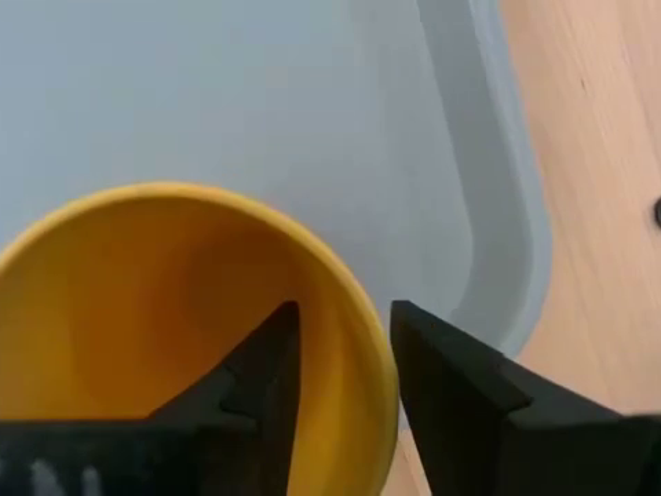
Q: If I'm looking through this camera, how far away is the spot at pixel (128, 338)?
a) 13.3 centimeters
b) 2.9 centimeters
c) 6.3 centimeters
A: a) 13.3 centimeters
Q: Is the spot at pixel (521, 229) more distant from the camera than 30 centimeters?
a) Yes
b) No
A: b) No
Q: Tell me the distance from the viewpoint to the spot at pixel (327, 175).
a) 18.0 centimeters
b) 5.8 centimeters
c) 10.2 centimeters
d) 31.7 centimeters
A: a) 18.0 centimeters
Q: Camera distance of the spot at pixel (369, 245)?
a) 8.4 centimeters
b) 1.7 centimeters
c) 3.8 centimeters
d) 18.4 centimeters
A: d) 18.4 centimeters
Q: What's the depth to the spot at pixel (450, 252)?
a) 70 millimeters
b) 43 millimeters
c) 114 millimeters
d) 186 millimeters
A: d) 186 millimeters
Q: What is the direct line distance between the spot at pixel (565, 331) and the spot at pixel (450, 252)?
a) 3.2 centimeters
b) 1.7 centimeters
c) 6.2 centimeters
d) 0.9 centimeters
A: c) 6.2 centimeters
